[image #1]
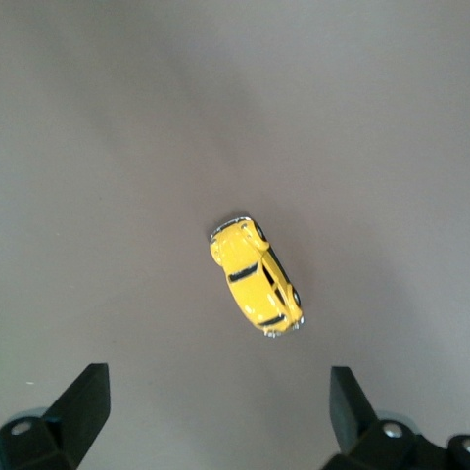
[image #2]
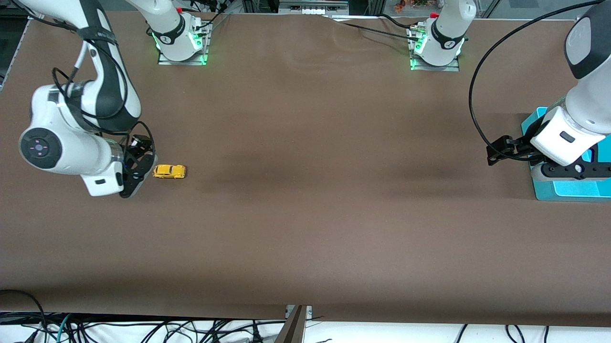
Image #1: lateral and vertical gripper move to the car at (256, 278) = right: 2 cm / up: 1 cm
